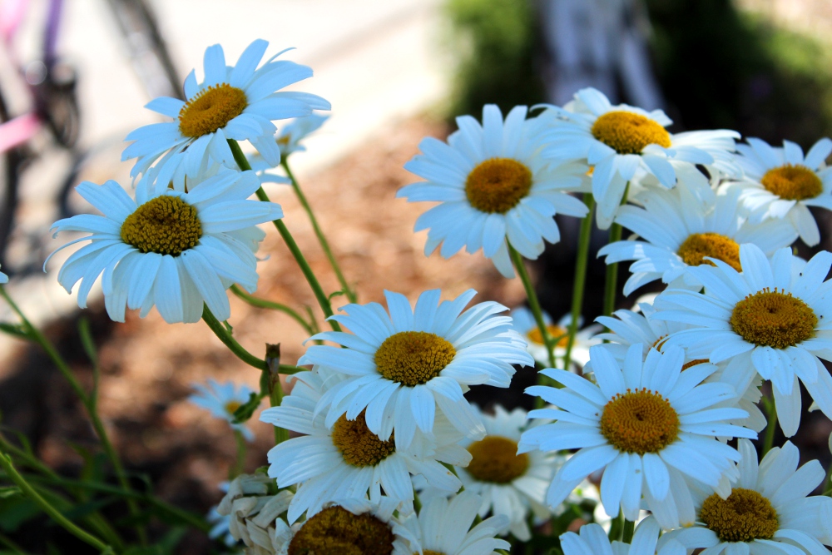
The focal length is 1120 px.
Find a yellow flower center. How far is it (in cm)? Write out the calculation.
Position in the image: (413, 357)
Edge pixels: (375, 362), (456, 351)
Size in the image = √((456 - 375)² + (362 - 351)²) = 82 px
Actual size ≈ 2.4 cm
Distance from the camera = focal length × actual size / size in the image = 1120 × 2.4 / 82 = 32.8 cm
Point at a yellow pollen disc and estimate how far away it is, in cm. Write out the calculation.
Position in the image: (773, 319)
Edge pixels: (730, 315), (817, 323)
Size in the image = √((817 - 730)² + (323 - 315)²) = 87 px
Actual size ≈ 2.6 cm
Distance from the camera = focal length × actual size / size in the image = 1120 × 2.6 / 87 = 33.5 cm
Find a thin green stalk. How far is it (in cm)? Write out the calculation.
Position in the image: (289, 242)
Edge pixels: (230, 139), (339, 330)
Size in the image = √((339 - 230)² + (330 - 139)²) = 220 px
Actual size ≈ 7.5 cm
Distance from the camera = focal length × actual size / size in the image = 1120 × 7.5 / 220 = 38.2 cm
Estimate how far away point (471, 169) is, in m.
0.41
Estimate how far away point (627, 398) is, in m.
0.32
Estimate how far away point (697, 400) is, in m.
0.31
